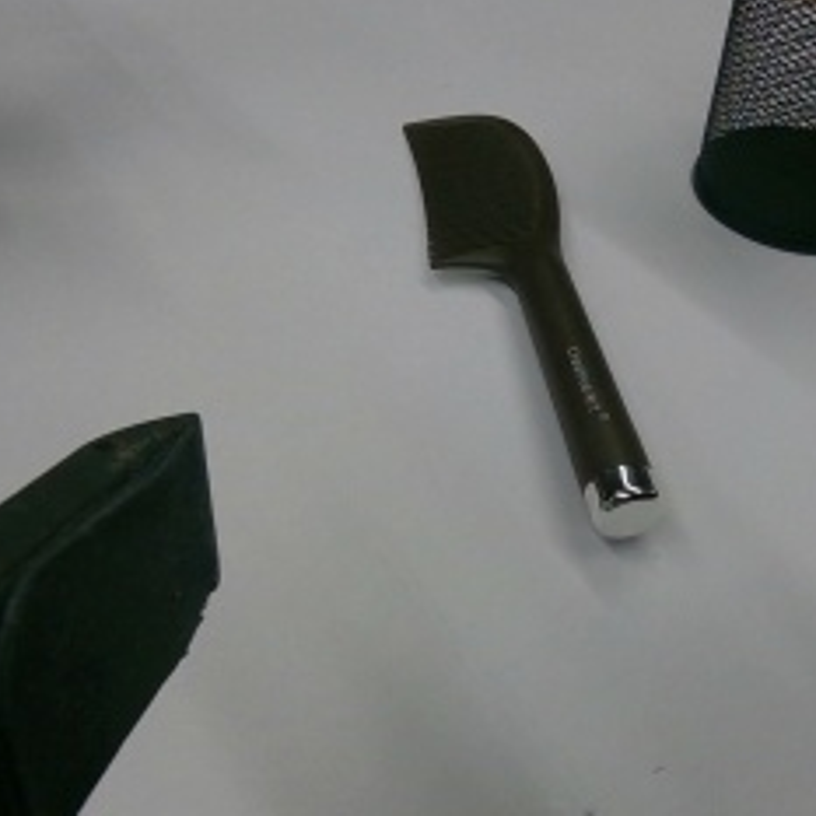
Can the hand, opened 3 cm, get around the silver ferrule? True or false?
True
Estimate the camera's range to the silver ferrule. Roughly is fine.
18 cm
